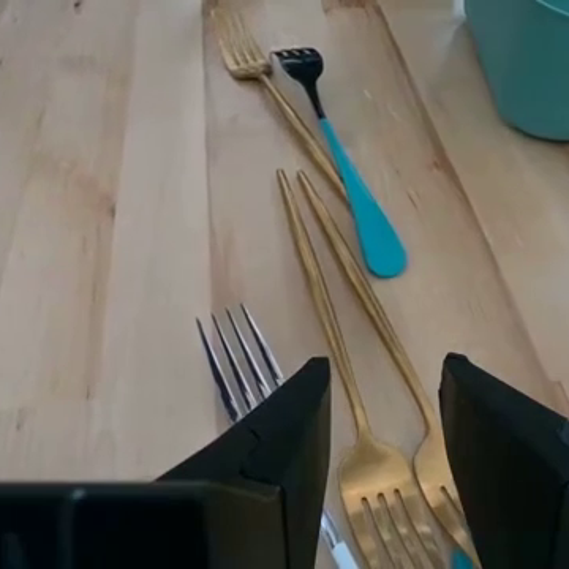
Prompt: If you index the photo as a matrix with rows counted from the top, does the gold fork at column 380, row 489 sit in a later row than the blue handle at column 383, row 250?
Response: yes

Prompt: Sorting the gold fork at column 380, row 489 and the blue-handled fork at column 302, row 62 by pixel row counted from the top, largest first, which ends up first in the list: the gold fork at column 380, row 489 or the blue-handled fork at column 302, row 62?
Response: the gold fork

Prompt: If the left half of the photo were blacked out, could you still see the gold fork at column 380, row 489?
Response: yes

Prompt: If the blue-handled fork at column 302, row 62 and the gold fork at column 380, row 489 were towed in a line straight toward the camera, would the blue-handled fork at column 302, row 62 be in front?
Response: no

